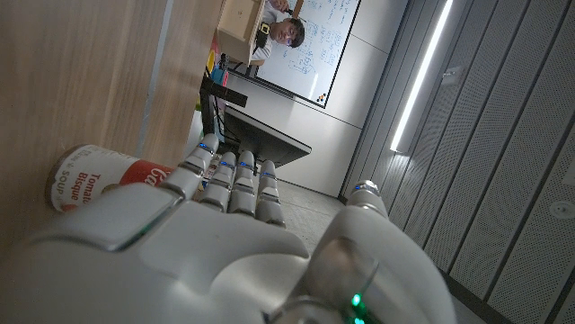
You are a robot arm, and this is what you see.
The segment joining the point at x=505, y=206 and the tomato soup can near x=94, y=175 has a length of 161.0 cm.
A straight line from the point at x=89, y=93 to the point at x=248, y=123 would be 56.7 cm long.
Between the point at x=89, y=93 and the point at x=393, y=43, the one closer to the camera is the point at x=89, y=93.
